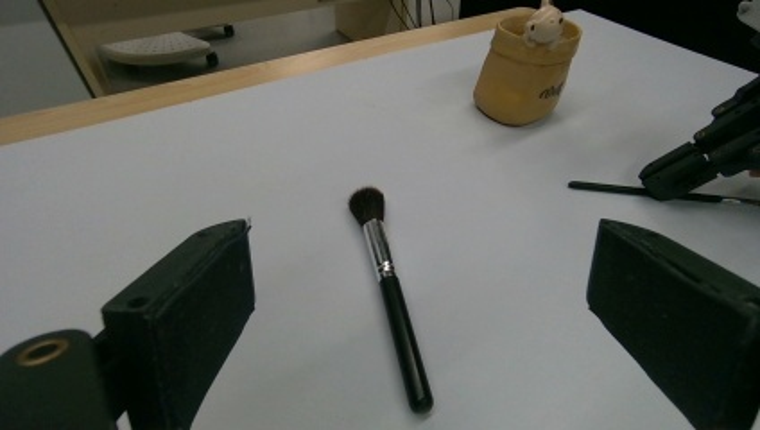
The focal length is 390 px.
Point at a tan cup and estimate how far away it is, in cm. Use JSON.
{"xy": [524, 74], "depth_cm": 33.2}
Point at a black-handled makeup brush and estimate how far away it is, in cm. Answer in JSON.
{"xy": [368, 201], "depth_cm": 26.7}
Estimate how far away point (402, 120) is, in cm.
36.7
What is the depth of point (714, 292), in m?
0.064
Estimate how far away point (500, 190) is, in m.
0.301
